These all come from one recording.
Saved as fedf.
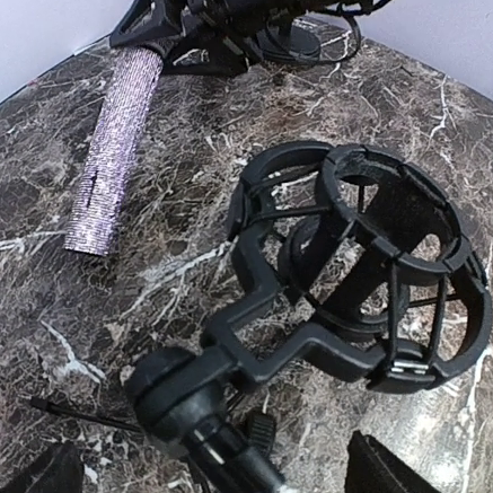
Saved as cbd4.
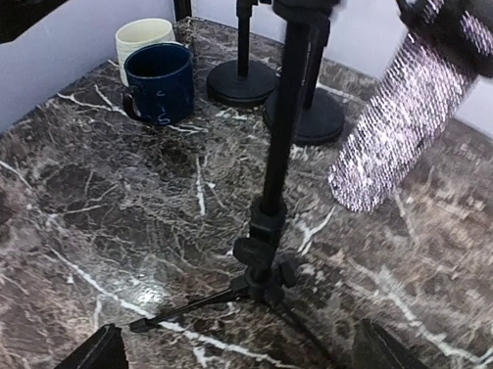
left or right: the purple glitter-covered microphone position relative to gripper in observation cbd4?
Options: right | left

right

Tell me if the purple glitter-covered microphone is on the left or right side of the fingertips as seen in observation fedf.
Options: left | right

left

